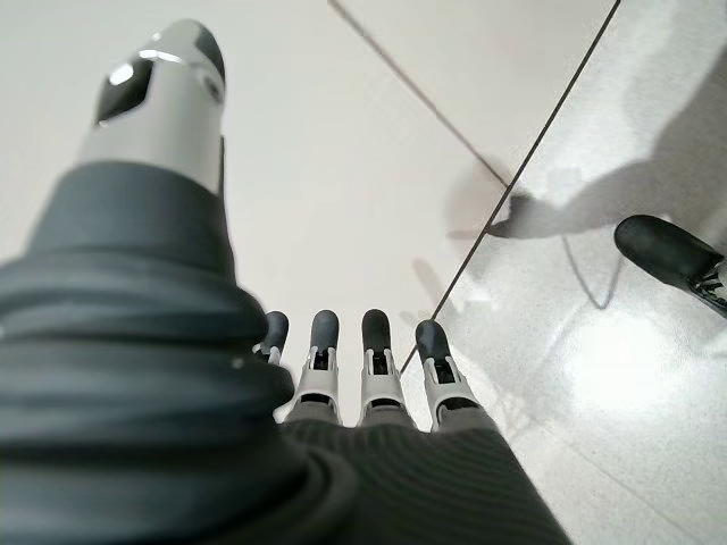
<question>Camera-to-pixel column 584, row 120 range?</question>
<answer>Approx. 53 cm.</answer>
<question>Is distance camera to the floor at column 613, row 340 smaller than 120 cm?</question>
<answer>Yes.</answer>
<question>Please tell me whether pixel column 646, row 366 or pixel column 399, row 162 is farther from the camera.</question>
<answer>Pixel column 646, row 366.</answer>
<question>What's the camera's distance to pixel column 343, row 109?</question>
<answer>Approx. 24 cm.</answer>
